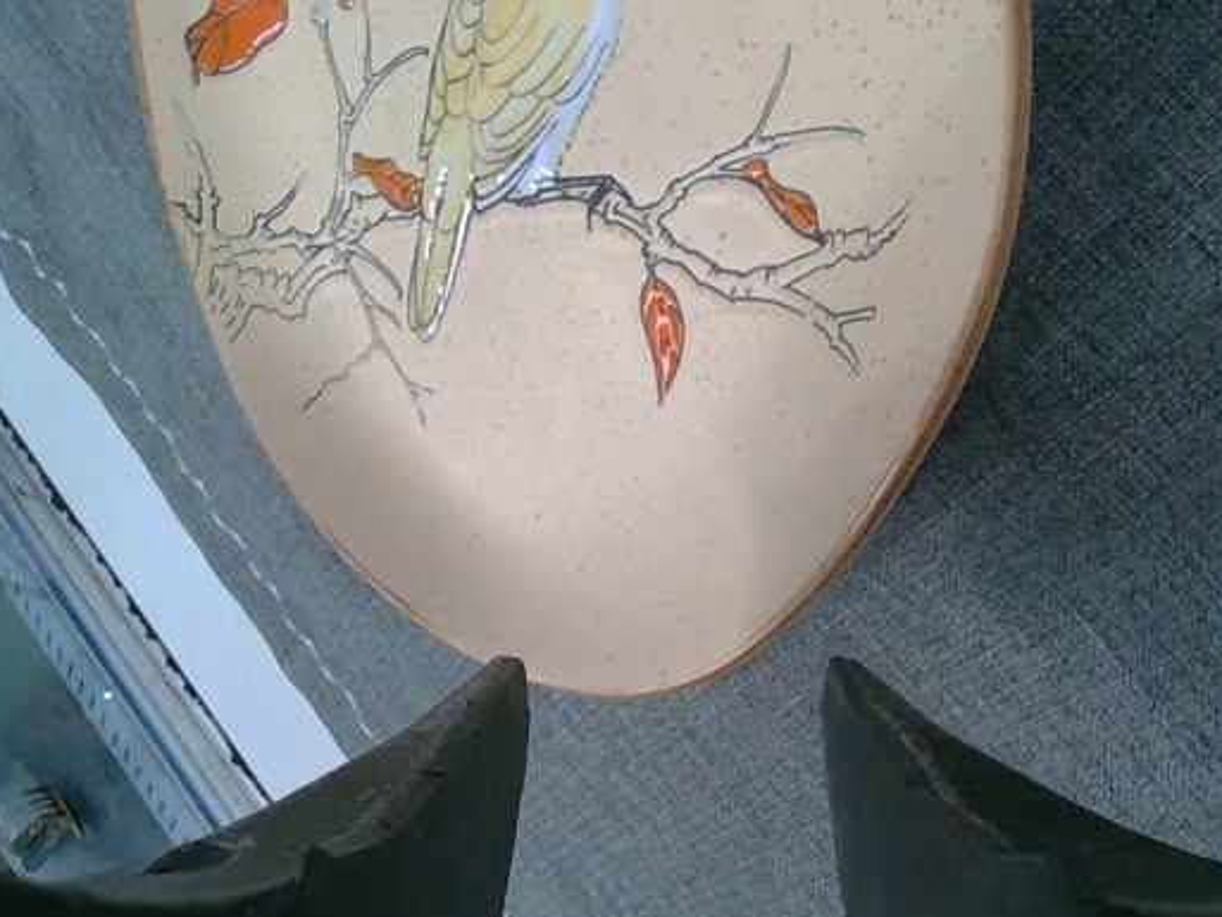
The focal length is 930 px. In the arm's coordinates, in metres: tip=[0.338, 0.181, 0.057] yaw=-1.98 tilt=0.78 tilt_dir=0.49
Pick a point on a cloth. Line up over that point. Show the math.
Cloth: at (1149, 572)
Where the gripper would land: (734, 633)
Offset right in the picture ≈ 0.058 m
Offset up in the picture ≈ 0.020 m
Picture right, in the arm's axes = (cos(yaw), sin(yaw)) = (cos(-1.98), sin(-1.98)) = (-0.398, -0.917)
Picture up, in the arm's axes = (-sin(yaw), cos(yaw)) = (0.917, -0.398)
Move = offset right · picture right + offset up · picture up = 0.058 · (-0.398, -0.917) + 0.020 · (0.917, -0.398) = (-0.005, -0.061) m
Target = tip + move = (0.338, 0.181) + (-0.005, -0.061) = (0.333, 0.120) m
Distance to move = √((-0.005)² + (-0.061)²) = 0.061 m
Already lined up (within 0.02 m)? 0.061 ≥ 0.02, so no
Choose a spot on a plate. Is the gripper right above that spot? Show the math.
Plate: at (599, 296)
Where the gripper would land: (734, 633)
Offset right in the picture ≈ -0.043 m
Offset up in the picture ≈ 0.051 m
Picture right, in the arm's axes = (cos(yaw), sin(yaw)) = (cos(-1.98), sin(-1.98)) = (-0.398, -0.917)
Picture up, in the arm's axes = (-sin(yaw), cos(yaw)) = (0.917, -0.398)
Move = offset right · picture right + offset up · picture up = -0.043 · (-0.398, -0.917) + 0.051 · (0.917, -0.398) = (0.064, 0.019) m
Target = tip + move = (0.338, 0.181) + (0.064, 0.019) = (0.402, 0.200) m
Distance to move = √(0.064² + 0.019²) = 0.067 m
Lined up (within 0.02 m)? 0.067 ≥ 0.02, so no
